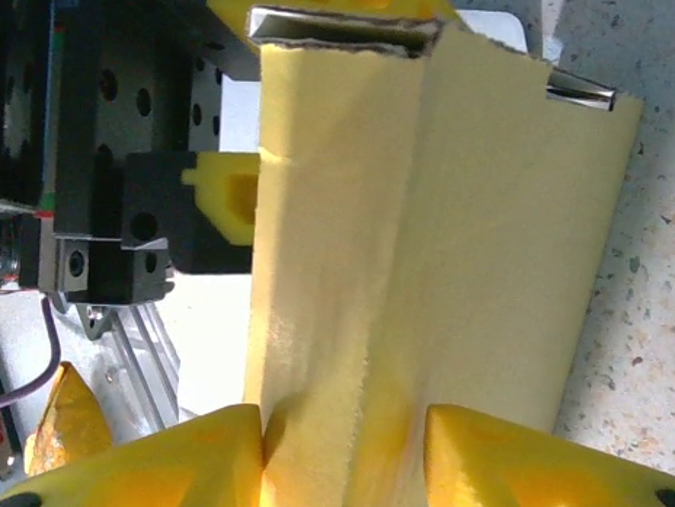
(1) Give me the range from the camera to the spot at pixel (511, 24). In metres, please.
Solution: 0.188 metres
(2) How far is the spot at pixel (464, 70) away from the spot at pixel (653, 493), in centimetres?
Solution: 5.4 centimetres
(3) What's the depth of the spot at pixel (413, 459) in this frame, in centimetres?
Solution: 9.7 centimetres
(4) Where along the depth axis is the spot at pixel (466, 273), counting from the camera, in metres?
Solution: 0.092 metres
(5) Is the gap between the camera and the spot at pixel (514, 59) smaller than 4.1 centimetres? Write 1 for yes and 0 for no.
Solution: 0
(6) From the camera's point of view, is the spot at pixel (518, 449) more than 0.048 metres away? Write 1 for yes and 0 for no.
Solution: 1
